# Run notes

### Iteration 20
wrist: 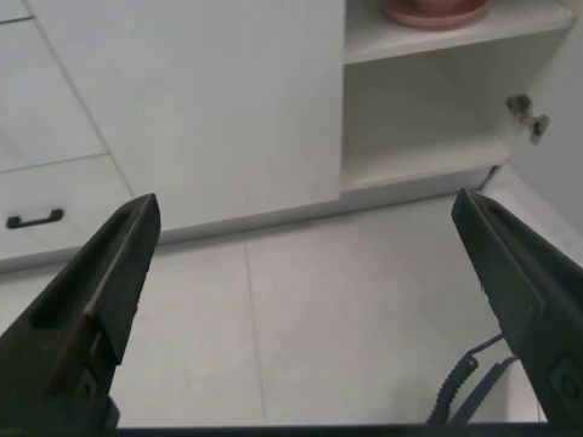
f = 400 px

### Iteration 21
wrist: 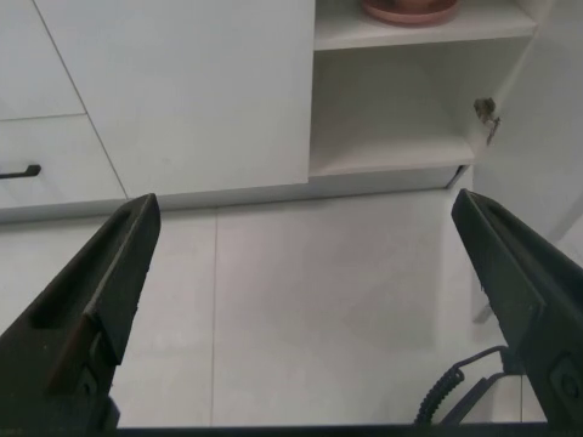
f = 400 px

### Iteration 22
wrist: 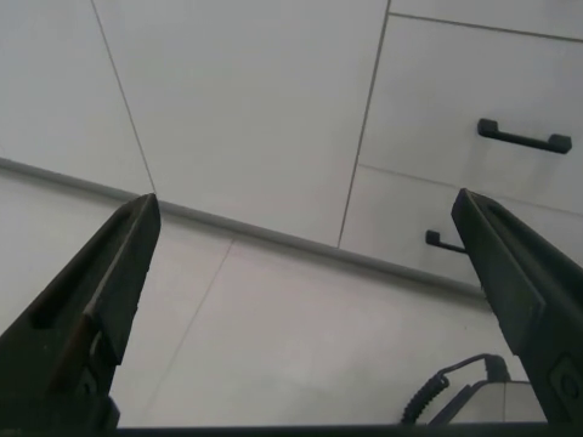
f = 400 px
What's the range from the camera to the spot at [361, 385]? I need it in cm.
Approximately 71.3 cm
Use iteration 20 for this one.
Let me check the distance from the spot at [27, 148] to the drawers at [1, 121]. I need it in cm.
Approximately 5.3 cm
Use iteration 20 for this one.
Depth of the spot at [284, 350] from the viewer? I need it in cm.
Approximately 75.0 cm
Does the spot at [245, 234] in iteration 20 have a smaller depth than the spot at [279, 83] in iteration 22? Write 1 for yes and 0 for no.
0
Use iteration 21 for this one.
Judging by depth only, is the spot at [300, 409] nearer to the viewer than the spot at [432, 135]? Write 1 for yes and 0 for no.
1
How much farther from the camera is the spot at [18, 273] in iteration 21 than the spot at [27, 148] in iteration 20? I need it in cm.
23.0 cm
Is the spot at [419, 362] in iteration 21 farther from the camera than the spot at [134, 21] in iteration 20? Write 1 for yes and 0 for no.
1
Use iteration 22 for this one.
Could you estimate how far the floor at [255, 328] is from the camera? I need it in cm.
Approximately 76.8 cm
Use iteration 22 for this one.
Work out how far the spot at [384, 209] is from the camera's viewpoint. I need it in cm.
Approximately 66.3 cm
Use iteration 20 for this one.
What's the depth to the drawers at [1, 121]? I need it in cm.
Approximately 57.4 cm
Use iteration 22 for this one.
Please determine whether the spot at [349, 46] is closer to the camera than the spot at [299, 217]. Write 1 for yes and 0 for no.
1
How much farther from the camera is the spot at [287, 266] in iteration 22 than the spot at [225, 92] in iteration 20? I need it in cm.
25.1 cm
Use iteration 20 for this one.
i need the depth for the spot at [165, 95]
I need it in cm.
Approximately 58.8 cm
